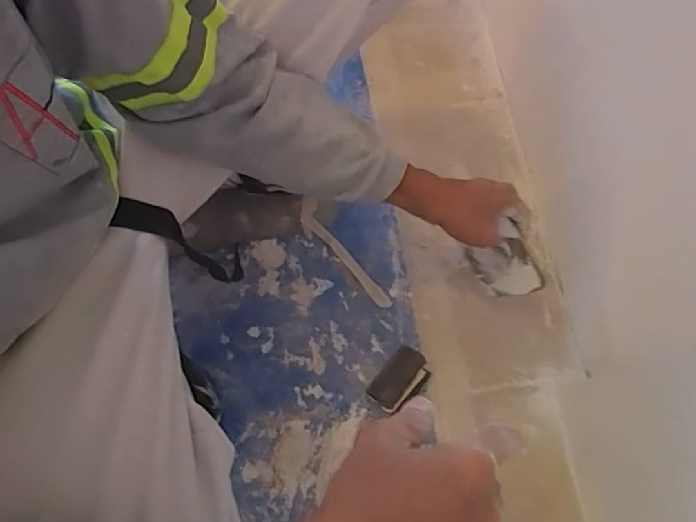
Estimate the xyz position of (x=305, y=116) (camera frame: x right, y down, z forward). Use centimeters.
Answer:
(-3.6, -12.2, 43.3)

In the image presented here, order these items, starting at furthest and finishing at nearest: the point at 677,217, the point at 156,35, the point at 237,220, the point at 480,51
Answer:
the point at 480,51 > the point at 237,220 > the point at 677,217 > the point at 156,35

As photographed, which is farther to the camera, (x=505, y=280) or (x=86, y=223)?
(x=505, y=280)

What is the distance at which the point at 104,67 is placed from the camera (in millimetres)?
326

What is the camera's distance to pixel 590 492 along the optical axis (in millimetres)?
609

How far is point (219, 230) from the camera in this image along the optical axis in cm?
71.7

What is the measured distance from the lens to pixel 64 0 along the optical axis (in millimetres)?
265

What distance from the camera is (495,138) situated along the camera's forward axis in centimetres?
75.4

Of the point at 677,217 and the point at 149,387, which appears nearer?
the point at 149,387

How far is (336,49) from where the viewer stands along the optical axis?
1.440ft

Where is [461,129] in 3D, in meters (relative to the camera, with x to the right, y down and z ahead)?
(0.169, -0.196, 0.767)

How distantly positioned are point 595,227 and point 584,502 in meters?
0.333

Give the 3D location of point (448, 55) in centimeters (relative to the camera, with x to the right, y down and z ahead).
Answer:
(15.8, -32.4, 80.6)

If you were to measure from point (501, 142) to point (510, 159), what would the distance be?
1.26 inches

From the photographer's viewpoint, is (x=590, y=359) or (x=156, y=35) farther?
(x=590, y=359)

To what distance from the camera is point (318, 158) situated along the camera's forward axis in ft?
1.484

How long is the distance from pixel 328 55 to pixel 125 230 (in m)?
0.224

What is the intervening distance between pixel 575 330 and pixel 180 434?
49.7 centimetres

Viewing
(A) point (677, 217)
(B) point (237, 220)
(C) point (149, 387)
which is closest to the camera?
(C) point (149, 387)

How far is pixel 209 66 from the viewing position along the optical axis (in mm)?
363

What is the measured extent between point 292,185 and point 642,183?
424mm

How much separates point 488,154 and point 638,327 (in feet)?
0.994

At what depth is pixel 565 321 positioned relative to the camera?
2.162 feet
